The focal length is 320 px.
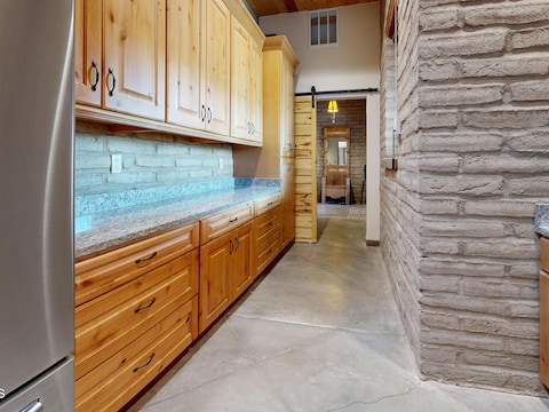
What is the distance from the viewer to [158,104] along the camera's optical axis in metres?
2.03

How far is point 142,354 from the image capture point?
1.55m

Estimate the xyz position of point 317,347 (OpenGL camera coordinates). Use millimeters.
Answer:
(271, -873, -1990)

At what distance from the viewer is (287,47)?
164 inches

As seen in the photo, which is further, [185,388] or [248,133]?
[248,133]

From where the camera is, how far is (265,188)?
389 centimetres

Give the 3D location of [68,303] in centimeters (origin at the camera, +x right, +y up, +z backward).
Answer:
(-49, -23, -82)

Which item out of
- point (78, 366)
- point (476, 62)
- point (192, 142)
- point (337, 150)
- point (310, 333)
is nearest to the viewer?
point (78, 366)

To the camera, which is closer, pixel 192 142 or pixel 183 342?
pixel 183 342

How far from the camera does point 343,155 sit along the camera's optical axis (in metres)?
10.1

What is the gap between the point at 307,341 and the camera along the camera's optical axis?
2059 millimetres

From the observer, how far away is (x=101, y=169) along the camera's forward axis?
6.63ft

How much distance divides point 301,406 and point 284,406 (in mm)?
80

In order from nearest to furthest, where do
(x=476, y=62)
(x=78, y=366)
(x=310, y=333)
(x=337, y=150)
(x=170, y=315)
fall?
1. (x=78, y=366)
2. (x=476, y=62)
3. (x=170, y=315)
4. (x=310, y=333)
5. (x=337, y=150)

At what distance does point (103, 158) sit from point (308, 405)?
177cm

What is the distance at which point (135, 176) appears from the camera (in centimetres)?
231

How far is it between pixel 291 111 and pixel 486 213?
3.46 metres

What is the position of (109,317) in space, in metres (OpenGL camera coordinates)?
(-0.64, -0.44, -1.33)

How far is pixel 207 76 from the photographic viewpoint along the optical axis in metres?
2.63

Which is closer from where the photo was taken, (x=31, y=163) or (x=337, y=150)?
(x=31, y=163)

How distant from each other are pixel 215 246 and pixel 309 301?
989 mm

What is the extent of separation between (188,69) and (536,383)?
2755 mm

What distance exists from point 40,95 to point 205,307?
161 cm
